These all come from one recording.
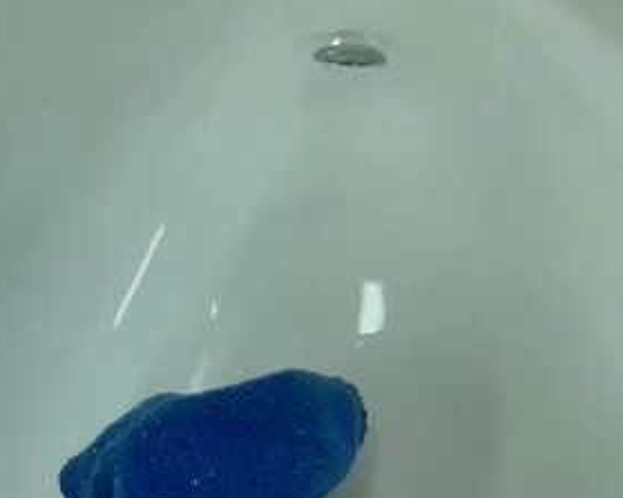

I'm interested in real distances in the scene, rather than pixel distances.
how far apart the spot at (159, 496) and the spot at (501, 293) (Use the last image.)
20.9 cm
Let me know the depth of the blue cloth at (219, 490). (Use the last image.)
6.2 cm
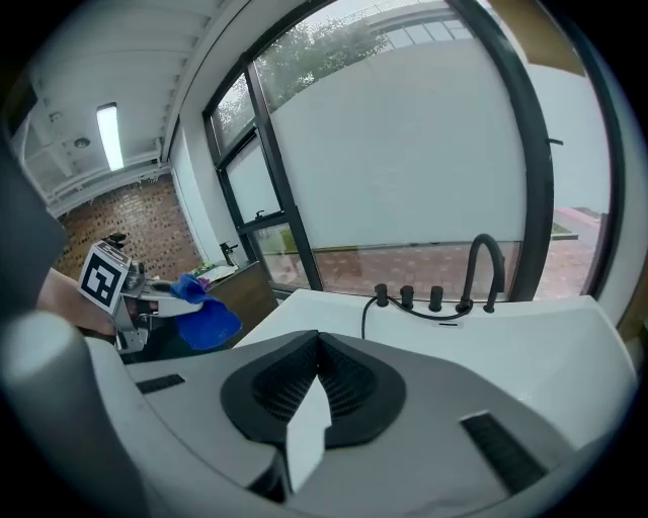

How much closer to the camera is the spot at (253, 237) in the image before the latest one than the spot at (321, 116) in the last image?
58.7 cm
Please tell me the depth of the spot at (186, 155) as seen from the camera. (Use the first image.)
21.5 cm
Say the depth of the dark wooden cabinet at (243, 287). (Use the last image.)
89.9 cm
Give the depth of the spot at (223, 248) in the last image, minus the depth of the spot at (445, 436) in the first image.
94.9 cm
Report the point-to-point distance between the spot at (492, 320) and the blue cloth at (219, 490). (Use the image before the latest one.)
18.2 cm
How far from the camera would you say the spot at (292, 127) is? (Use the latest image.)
90.8 cm
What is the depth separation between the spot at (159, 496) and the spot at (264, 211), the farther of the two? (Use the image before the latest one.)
15.2 cm
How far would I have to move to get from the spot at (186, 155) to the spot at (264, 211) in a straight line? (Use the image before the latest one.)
6.5 cm
